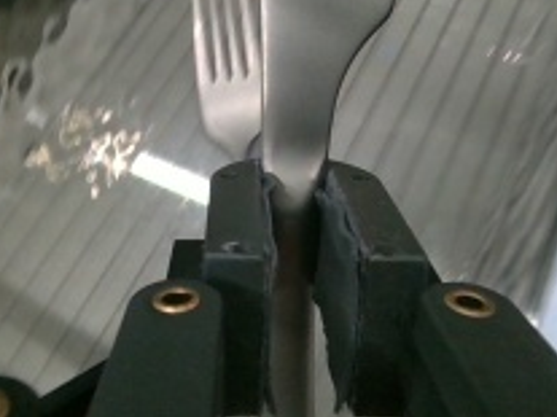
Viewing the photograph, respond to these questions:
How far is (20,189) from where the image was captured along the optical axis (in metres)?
0.20

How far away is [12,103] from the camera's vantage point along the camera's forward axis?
0.626 feet

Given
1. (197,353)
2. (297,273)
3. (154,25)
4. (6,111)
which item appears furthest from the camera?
(154,25)

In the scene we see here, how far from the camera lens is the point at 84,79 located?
211mm

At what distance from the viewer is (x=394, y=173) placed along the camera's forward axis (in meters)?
0.20

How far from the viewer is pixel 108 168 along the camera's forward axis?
20.0 cm

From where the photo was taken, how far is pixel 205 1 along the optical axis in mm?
223

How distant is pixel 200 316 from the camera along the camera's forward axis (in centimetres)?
6.7

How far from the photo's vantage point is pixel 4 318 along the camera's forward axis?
184mm

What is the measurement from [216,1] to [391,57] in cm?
7.1

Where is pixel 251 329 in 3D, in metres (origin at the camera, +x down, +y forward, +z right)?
(0.015, 0.076, -0.004)

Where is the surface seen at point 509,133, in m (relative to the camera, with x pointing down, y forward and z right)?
(-0.026, 0.202, 0.077)

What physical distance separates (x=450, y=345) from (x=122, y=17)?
194 millimetres

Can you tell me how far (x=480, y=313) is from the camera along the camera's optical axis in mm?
70

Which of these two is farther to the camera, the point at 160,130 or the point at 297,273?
the point at 160,130

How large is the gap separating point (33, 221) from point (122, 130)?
0.144 ft

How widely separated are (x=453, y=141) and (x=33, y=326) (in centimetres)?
15.0

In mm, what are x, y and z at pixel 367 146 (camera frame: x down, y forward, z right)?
(-21, 201, 30)

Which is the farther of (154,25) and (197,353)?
(154,25)

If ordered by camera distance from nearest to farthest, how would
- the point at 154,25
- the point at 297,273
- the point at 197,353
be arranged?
the point at 197,353, the point at 297,273, the point at 154,25

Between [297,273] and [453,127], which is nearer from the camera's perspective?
[297,273]

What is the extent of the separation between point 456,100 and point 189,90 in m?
0.09

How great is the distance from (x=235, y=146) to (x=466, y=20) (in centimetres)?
9.9
